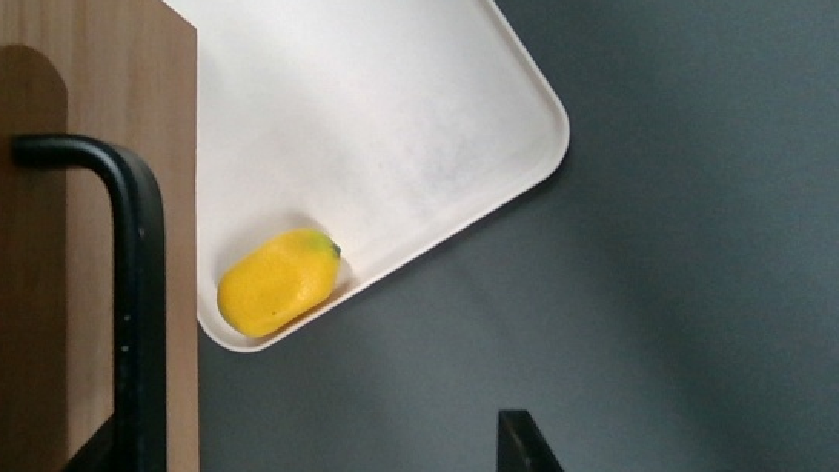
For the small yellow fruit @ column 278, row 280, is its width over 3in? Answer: No
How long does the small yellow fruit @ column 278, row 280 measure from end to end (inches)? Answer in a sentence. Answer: At its longest, the small yellow fruit @ column 278, row 280 measures roughly 3.2in.
